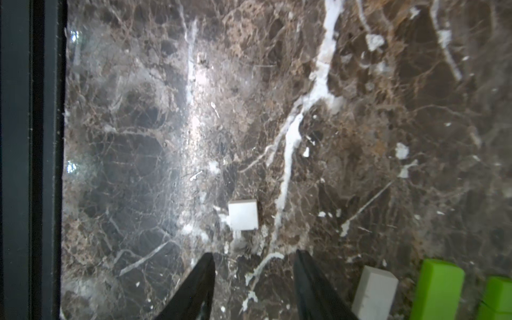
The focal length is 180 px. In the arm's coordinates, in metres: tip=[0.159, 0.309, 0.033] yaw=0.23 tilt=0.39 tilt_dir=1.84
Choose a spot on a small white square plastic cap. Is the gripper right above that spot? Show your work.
Small white square plastic cap: pixel (243, 215)
Where the gripper would land: (257, 237)
Error right in the picture ≈ -0.008 m
Error up in the picture ≈ 0.016 m
Picture right, in the arm's axes = (cos(yaw), sin(yaw)) = (cos(0.23), sin(0.23)) = (0.974, 0.228)
Picture up, in the arm's axes = (-sin(yaw), cos(yaw)) = (-0.228, 0.974)
Move = error right × picture right + error up × picture up = -0.008 × (0.974, 0.228) + 0.016 × (-0.228, 0.974) = (-0.011, 0.014) m
Goal = tip + move = (0.159, 0.309) + (-0.011, 0.014) = (0.148, 0.323) m
Distance to move = √((-0.011)² + 0.014²) = 0.018 m
Lined up (within 0.02 m)? 0.018 < 0.02, so yes
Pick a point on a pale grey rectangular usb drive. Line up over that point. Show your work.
Pale grey rectangular usb drive: pixel (375, 287)
Where the gripper would land: (257, 237)
Error right in the picture ≈ 0.074 m
Error up in the picture ≈ -0.025 m
Picture right, in the arm's axes = (cos(yaw), sin(yaw)) = (cos(0.23), sin(0.23)) = (0.974, 0.228)
Picture up, in the arm's axes = (-sin(yaw), cos(yaw)) = (-0.228, 0.974)
Move = error right × picture right + error up × picture up = 0.074 × (0.974, 0.228) + (-0.025) × (-0.228, 0.974) = (0.078, -0.007) m
Goal = tip + move = (0.159, 0.309) + (0.078, -0.007) = (0.237, 0.302) m
Distance to move = √(0.078² + (-0.007)²) = 0.078 m
Lined up before moving (within 0.02 m)? 0.078 ≥ 0.02, so no
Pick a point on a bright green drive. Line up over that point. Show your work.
Bright green drive: pixel (437, 291)
Where the gripper would land: (257, 237)
Error right in the picture ≈ 0.110 m
Error up in the picture ≈ -0.025 m
Picture right, in the arm's axes = (cos(yaw), sin(yaw)) = (cos(0.23), sin(0.23)) = (0.974, 0.228)
Picture up, in the arm's axes = (-sin(yaw), cos(yaw)) = (-0.228, 0.974)
Move = error right × picture right + error up × picture up = 0.110 × (0.974, 0.228) + (-0.025) × (-0.228, 0.974) = (0.113, 0.001) m
Goal = tip + move = (0.159, 0.309) + (0.113, 0.001) = (0.272, 0.310) m
Distance to move = √(0.113² + 0.001²) = 0.113 m
Lined up before moving (within 0.02 m)? 0.113 ≥ 0.02, so no
